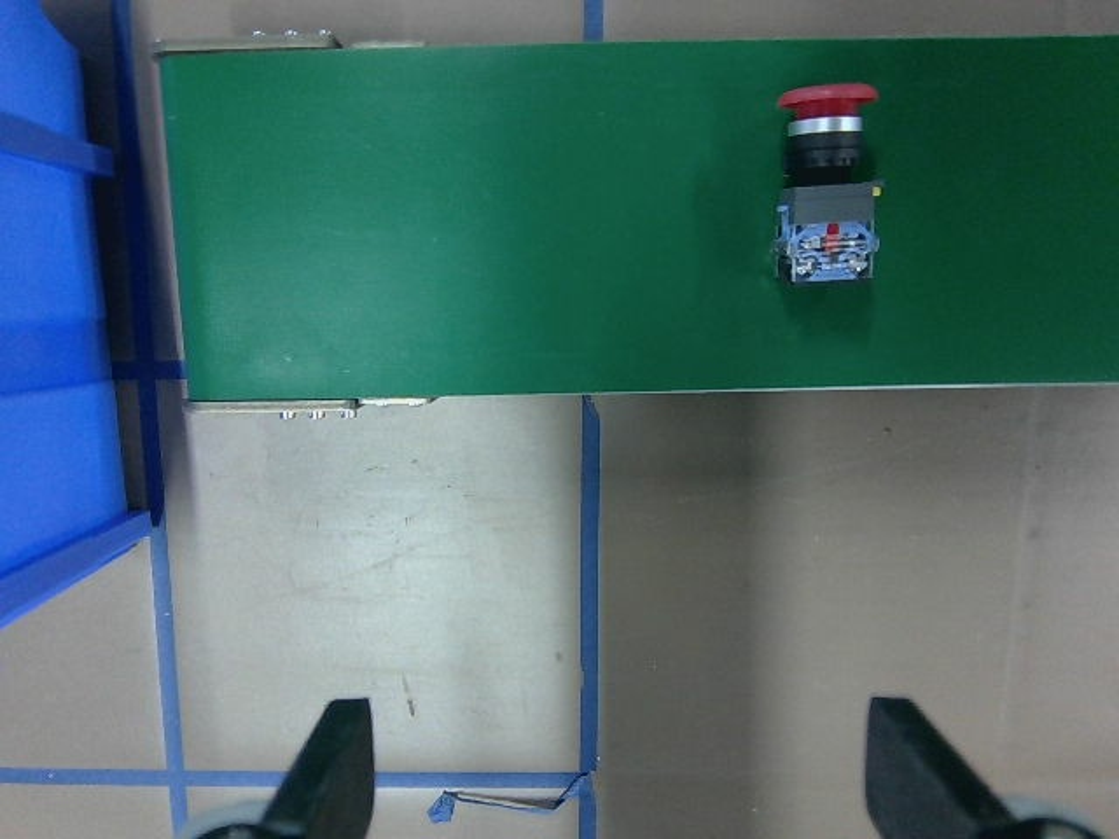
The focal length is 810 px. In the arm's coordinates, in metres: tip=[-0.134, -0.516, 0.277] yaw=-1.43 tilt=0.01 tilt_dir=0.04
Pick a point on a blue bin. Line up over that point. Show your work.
Blue bin: pixel (67, 520)
Going straight down, the gripper lands at: (590, 476)
Error right in the picture ≈ -0.252 m
Error up in the picture ≈ -0.008 m
Picture right, in the arm's axes = (cos(yaw), sin(yaw)) = (cos(-1.43), sin(-1.43)) = (0.140, -0.990)
Picture up, in the arm's axes = (-sin(yaw), cos(yaw)) = (0.990, 0.140)
Move = error right * picture right + error up * picture up = -0.252 * (0.140, -0.990) + (-0.008) * (0.990, 0.140) = (-0.043, 0.248) m
Goal = tip + move = (-0.134, -0.516) + (-0.043, 0.248) = (-0.177, -0.268) m
Distance to move = sqrt((-0.043)^2 + 0.248^2) = 0.252 m
Already lined up (within 0.02 m)? 0.252 >= 0.02, so no
